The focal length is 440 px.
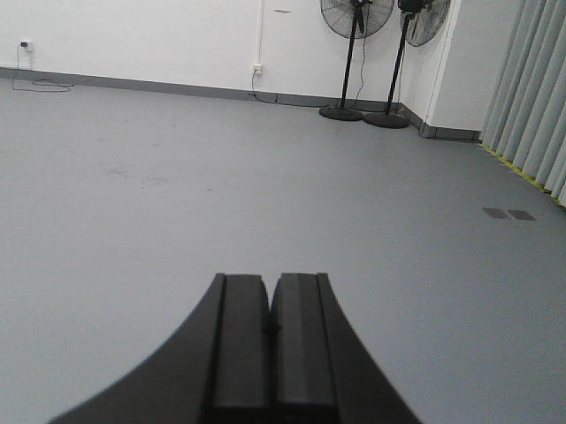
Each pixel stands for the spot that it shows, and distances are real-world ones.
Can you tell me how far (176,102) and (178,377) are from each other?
12.780ft

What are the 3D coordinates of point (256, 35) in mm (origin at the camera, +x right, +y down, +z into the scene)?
(-161, -1398, 3888)

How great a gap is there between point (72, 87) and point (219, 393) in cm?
443.4

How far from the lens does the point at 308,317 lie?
0.116 metres

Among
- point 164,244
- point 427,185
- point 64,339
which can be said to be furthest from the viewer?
point 427,185

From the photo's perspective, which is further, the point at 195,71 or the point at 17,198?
the point at 195,71

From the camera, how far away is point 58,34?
12.928 ft

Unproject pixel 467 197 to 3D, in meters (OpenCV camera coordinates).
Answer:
(1.078, 0.024, 2.456)

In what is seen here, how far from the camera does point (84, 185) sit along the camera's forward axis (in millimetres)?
2201

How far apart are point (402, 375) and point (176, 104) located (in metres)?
3.082

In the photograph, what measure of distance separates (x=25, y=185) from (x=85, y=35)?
7.604 ft

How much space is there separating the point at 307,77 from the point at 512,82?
1.699 metres

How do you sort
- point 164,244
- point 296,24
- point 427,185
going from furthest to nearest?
point 296,24 → point 427,185 → point 164,244

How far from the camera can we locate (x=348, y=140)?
3.248 meters

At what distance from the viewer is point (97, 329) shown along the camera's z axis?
1.312 m

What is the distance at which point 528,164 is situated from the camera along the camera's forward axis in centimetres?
275.3

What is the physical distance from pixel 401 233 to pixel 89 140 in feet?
6.547

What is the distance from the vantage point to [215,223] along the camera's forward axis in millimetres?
1957

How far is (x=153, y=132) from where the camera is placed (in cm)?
302.4

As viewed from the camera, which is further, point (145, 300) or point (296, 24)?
point (296, 24)

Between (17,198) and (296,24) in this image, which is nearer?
(17,198)

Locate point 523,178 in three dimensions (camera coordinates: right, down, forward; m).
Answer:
(1.583, -0.090, 2.796)

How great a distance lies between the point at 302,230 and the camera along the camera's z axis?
1970 mm
